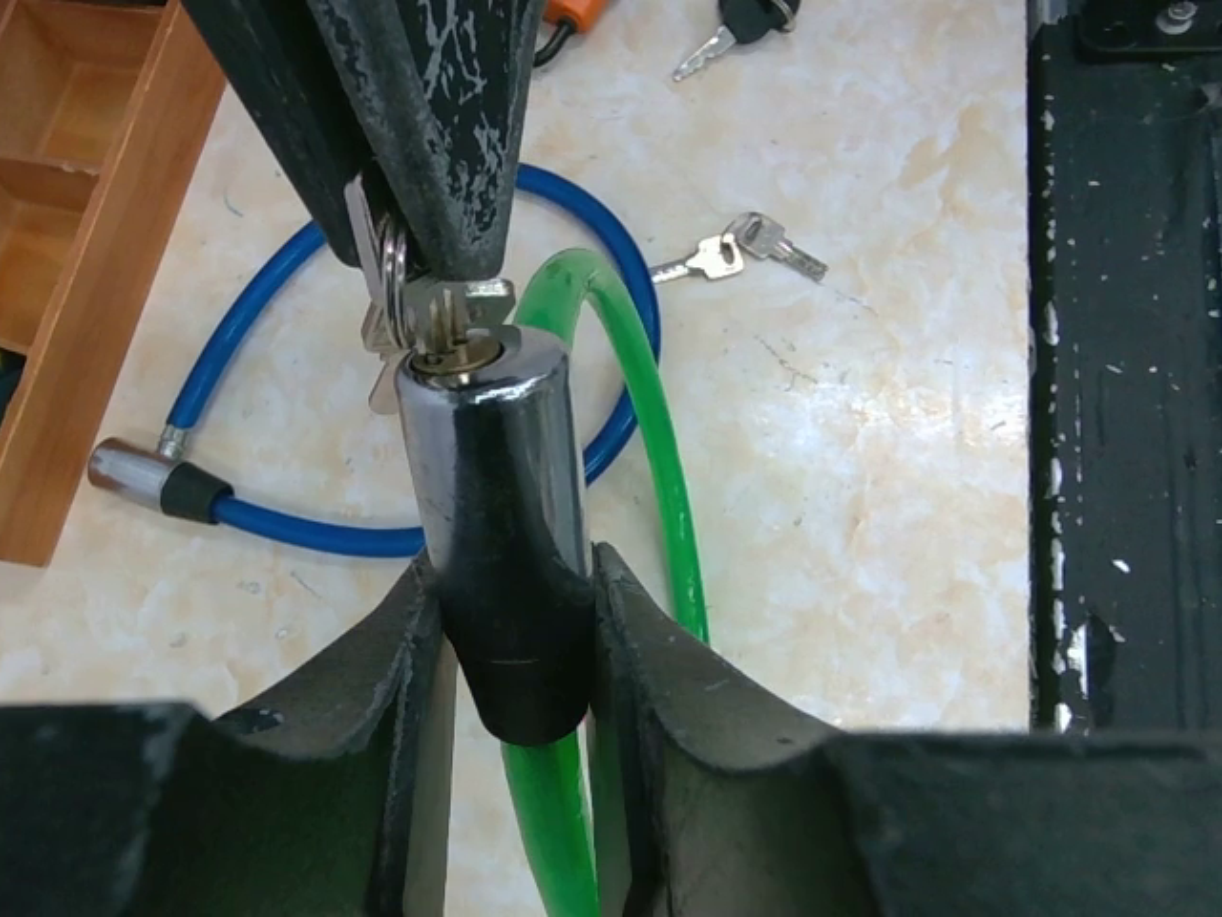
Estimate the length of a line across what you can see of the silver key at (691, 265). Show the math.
True span ≈ 4.1 cm
Edges: (651, 279), (740, 249)
Span in pixels = √((740 - 651)² + (279 - 249)²) = 94 px
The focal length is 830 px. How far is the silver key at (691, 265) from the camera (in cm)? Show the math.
Depth = focal length × true span / span in pixels = 830 × 4.1 / 94 = 36.2 cm
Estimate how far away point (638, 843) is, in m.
0.076
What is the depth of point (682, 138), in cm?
37.8
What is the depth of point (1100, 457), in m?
0.317
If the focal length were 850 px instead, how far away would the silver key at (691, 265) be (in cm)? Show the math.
Depth = focal length × true span / span in pixels = 850 × 4.1 / 94 = 37.1 cm
